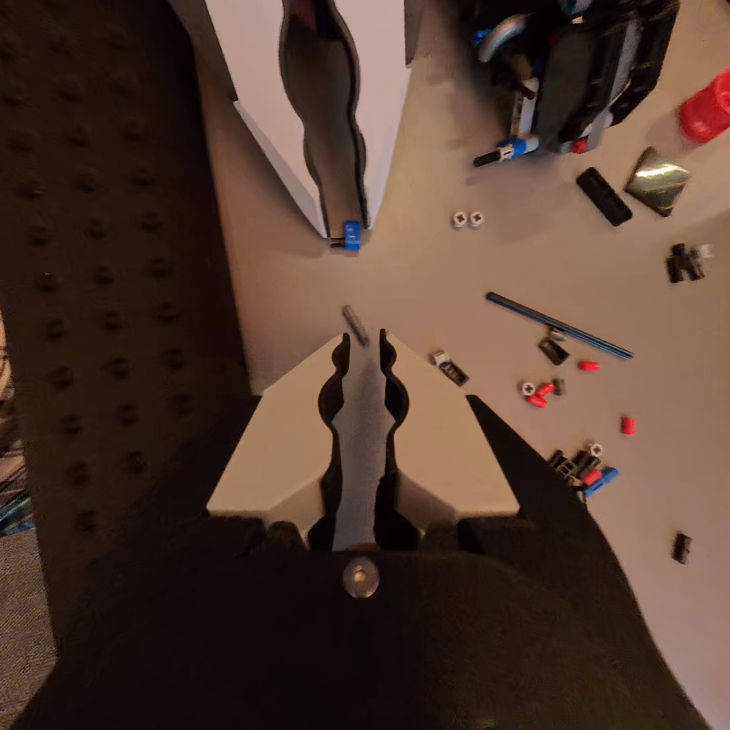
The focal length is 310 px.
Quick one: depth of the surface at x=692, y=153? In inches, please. 7.8
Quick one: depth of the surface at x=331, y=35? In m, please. 0.131
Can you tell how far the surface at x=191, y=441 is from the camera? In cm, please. 14.2
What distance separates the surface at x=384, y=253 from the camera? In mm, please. 176
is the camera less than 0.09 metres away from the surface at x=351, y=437 nope
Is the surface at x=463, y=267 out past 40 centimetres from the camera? nope
